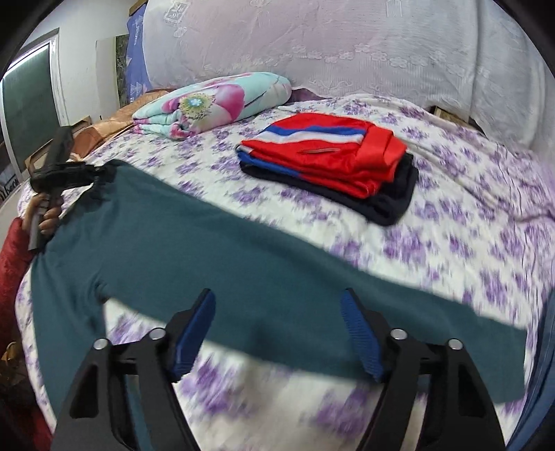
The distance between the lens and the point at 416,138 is 38 centimeters.
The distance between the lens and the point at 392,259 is 21 centimeters.
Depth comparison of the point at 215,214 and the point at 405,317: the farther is the point at 215,214.
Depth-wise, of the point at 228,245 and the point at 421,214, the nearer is the point at 228,245.
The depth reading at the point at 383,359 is 6 centimeters.
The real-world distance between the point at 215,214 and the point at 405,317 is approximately 23 centimeters.
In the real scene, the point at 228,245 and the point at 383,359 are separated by 19 centimeters, point to point.
